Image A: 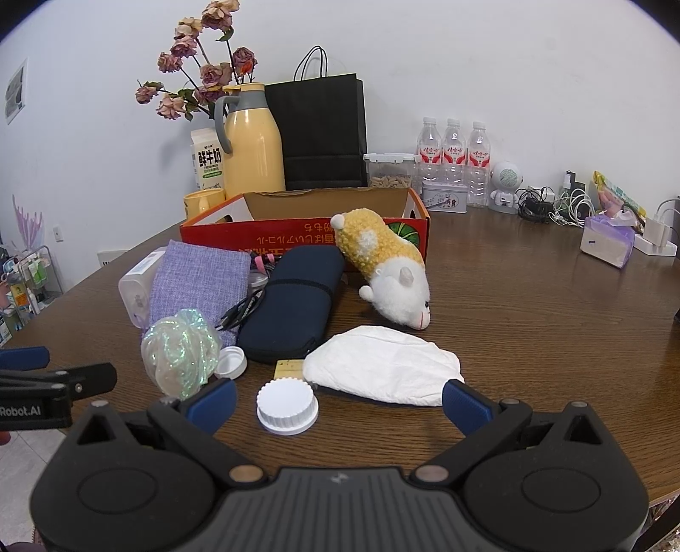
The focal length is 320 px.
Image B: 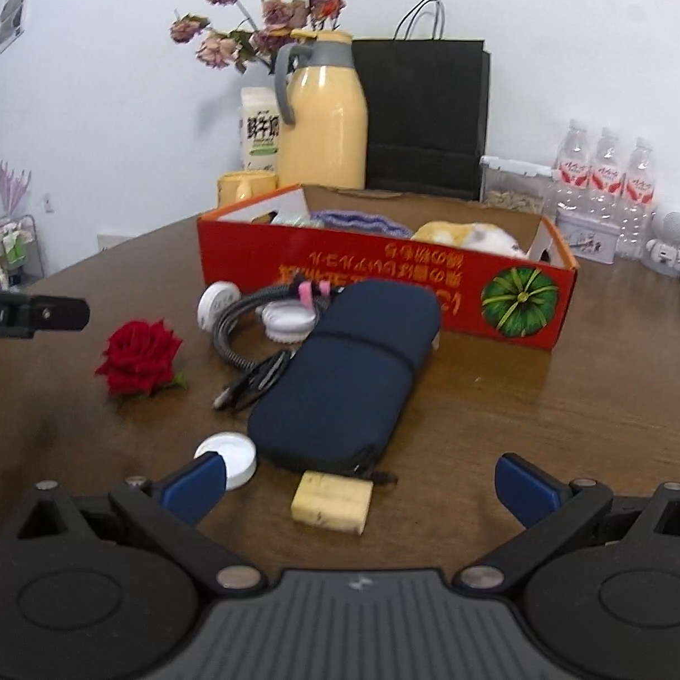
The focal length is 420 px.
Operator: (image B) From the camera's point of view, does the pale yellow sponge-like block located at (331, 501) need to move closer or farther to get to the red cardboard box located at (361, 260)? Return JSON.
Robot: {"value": "farther"}
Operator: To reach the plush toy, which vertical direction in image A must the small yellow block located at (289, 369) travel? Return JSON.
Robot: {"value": "up"}
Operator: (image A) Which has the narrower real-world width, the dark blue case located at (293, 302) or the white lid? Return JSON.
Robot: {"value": "white lid"}
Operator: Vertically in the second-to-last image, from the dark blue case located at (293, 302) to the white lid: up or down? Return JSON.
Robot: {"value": "down"}
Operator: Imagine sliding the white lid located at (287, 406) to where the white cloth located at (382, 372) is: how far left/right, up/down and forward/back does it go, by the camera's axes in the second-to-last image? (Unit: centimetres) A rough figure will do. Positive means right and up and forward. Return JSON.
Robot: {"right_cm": 6, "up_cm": 2, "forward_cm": 3}
